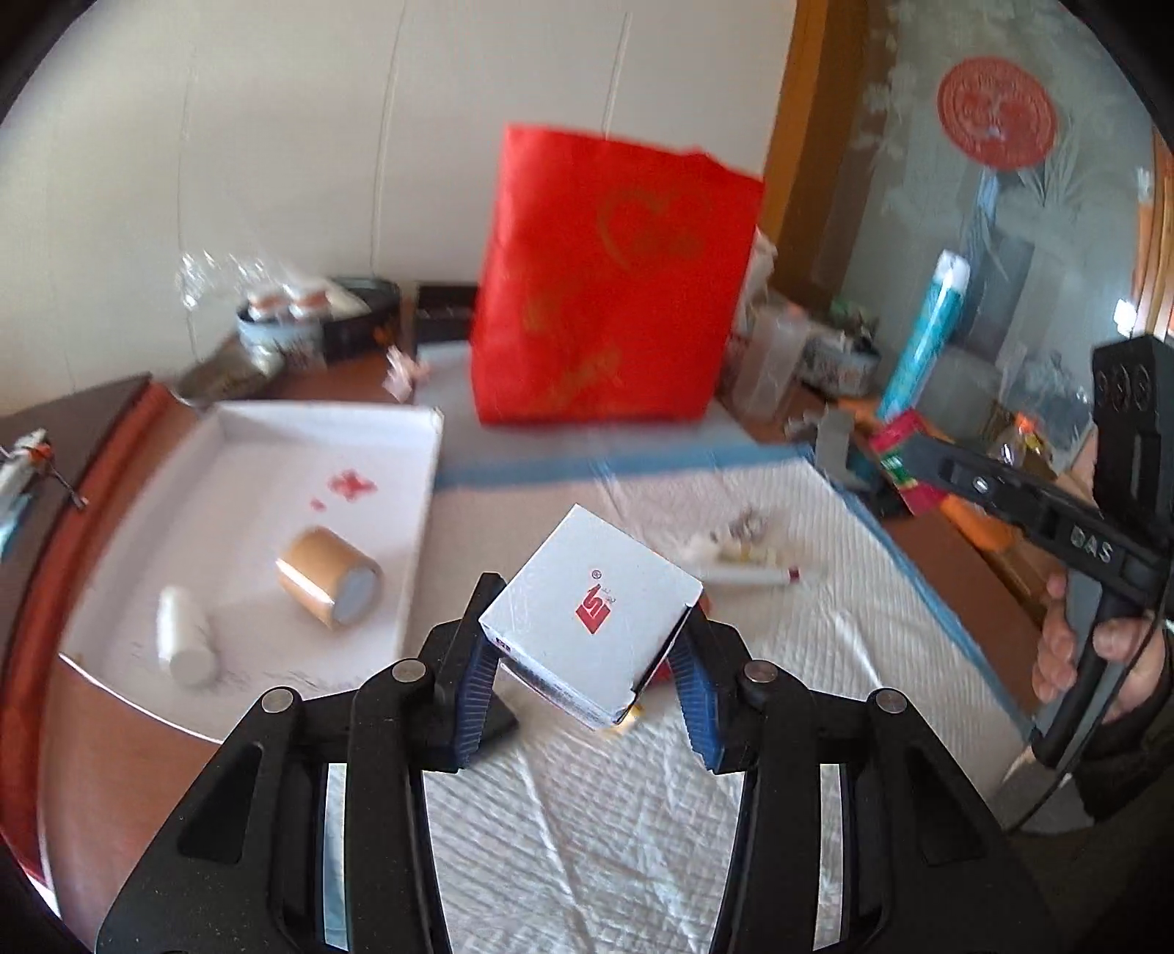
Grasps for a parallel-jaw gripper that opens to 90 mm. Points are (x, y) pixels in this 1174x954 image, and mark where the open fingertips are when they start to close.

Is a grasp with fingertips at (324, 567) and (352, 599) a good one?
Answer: No

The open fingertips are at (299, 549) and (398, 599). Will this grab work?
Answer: Yes

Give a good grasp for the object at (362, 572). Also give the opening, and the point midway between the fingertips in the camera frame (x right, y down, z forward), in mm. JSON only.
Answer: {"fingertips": [[321, 636], [387, 569]], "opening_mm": 65, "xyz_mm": [-140, 75, 248]}

